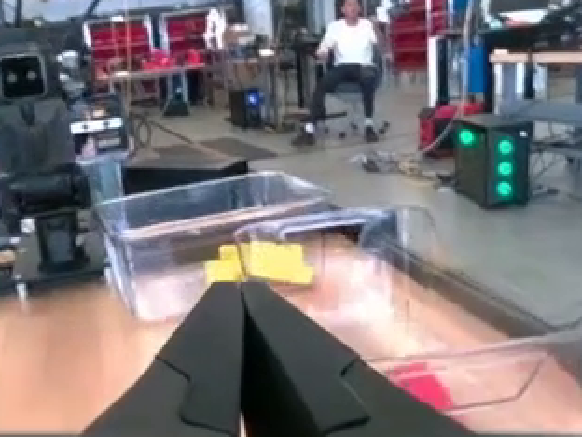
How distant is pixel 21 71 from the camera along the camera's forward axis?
53.7 centimetres

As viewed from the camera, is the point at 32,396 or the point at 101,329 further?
the point at 101,329

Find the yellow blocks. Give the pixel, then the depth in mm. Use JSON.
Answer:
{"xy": [260, 264], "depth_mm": 641}

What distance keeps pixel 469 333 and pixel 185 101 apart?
4981mm

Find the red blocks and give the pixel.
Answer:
(424, 387)

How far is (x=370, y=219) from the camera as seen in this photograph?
0.579m

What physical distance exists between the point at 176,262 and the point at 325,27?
5.034m

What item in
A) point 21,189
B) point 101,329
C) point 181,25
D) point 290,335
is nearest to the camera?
point 290,335

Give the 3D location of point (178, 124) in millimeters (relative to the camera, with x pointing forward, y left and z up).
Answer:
(5268, 1008, 838)

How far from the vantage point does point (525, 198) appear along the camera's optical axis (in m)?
3.573

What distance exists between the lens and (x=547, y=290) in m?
2.518

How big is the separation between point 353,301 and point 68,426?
304 mm

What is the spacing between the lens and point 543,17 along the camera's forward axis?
379.1cm

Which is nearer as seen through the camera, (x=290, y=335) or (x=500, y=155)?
(x=290, y=335)

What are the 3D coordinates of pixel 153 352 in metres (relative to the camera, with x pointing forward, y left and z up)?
(0.533, 0.124, -0.120)

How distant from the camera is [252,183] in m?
0.768

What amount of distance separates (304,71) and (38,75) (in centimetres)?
486.5

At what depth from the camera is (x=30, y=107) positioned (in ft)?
1.702

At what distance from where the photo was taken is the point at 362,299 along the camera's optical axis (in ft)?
2.027
